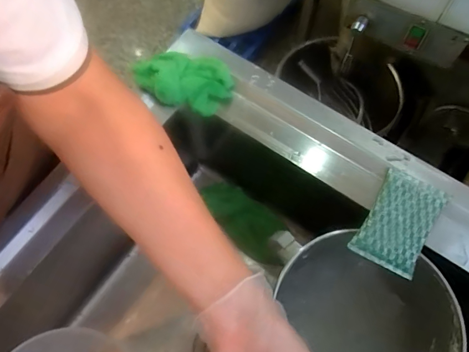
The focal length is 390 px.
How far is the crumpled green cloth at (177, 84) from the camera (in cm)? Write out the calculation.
Endpoints: (132, 72), (233, 91)
Physical span ≈ 14.6 cm
Apparent span = sqrt((233 - 132)^2 + (91 - 72)^2) = 103 px
Depth = focal length * physical span / apparent span = 390 * 14.6 / 103 = 55.3 cm
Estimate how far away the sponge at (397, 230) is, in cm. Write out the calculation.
Endpoints: (420, 180), (378, 264)
Physical span ≈ 11.9 cm
Apparent span = sqrt((420 - 378)^2 + (264 - 180)^2) = 94 px
Depth = focal length * physical span / apparent span = 390 * 11.9 / 94 = 49.4 cm
